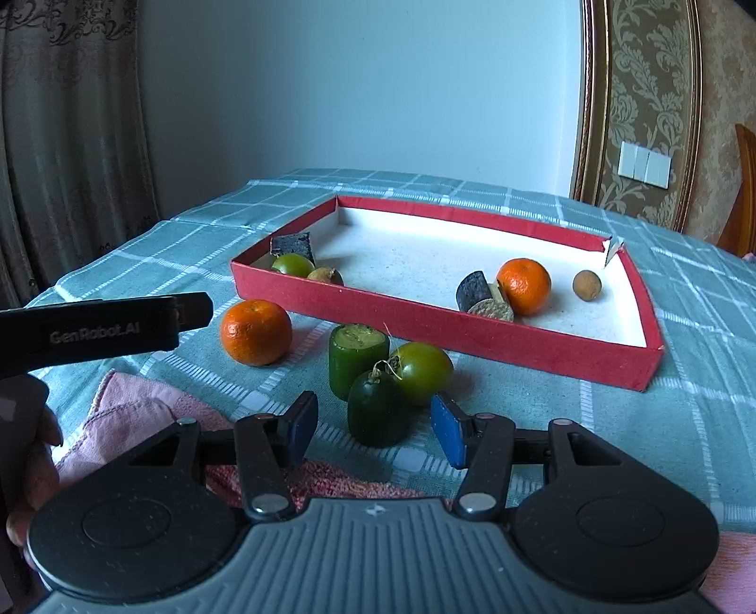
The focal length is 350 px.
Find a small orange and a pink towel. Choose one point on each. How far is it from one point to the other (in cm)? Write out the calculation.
Small orange: pixel (255, 329), depth ~ 19.7 cm
Pink towel: pixel (132, 408), depth ~ 16.0 cm
Offset across the image ~ 8.0 cm
Depth offset = 19.7 - 16.0 = 3.7 cm
Total distance = sqrt(offset across the image**2 + depth offset**2) = sqrt(8.0**2 + 3.7**2) = 8.8 cm
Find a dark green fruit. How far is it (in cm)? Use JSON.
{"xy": [379, 416], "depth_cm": 15.3}
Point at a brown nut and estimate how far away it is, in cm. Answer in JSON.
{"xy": [586, 284], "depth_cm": 25.8}
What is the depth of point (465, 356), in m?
0.217
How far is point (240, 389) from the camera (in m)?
0.193
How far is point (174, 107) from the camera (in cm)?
79.7
